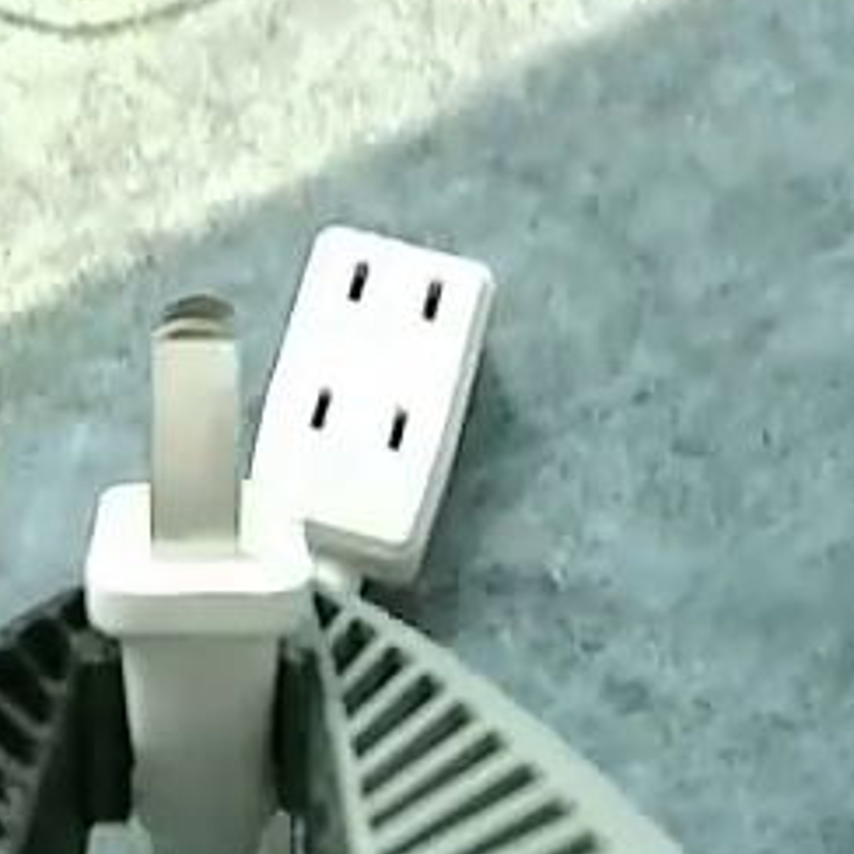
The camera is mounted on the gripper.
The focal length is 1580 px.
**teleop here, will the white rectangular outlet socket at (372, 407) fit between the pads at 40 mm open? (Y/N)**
Y.

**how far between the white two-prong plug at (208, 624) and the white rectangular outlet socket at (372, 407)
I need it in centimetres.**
Somewhere around 12.7 cm.

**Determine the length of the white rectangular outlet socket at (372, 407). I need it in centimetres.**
About 5.0 cm.

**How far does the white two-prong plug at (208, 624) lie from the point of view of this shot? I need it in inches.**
The camera is 4.6 in from the white two-prong plug at (208, 624).

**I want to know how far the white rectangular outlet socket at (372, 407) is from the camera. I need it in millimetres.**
That's 240 mm.

